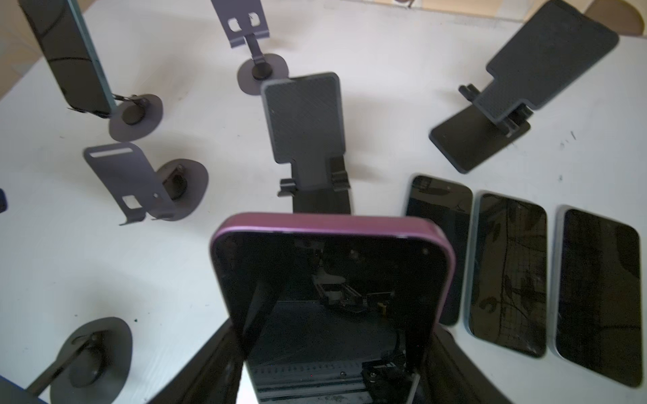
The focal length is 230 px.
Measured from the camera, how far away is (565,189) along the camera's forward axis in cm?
27.1

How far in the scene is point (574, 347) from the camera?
0.692ft

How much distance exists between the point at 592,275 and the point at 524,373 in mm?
118

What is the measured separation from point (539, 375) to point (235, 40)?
1.643ft

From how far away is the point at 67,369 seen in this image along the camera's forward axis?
0.763 ft

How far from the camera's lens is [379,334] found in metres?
0.078

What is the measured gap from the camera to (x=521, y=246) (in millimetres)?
243

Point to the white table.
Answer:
[385, 146]

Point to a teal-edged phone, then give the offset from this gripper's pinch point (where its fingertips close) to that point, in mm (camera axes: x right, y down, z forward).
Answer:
(67, 52), offset (-299, -202, 163)

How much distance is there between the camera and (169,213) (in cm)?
25.8

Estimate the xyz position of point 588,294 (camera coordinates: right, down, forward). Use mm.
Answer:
(255, 92, 225)

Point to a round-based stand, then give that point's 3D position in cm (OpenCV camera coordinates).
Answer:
(136, 115), at (-29.8, -11.4, 34.6)

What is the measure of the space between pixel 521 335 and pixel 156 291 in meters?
0.384

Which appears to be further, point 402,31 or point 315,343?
point 402,31

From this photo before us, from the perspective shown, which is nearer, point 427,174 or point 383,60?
point 427,174

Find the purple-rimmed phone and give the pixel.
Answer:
[333, 279]

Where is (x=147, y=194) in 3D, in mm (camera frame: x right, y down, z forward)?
(-200, -1, 246)

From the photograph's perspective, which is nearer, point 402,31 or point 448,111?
point 448,111

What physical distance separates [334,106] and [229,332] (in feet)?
0.569

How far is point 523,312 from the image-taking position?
22.2cm

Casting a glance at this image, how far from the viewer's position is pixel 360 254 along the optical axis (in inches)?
2.51
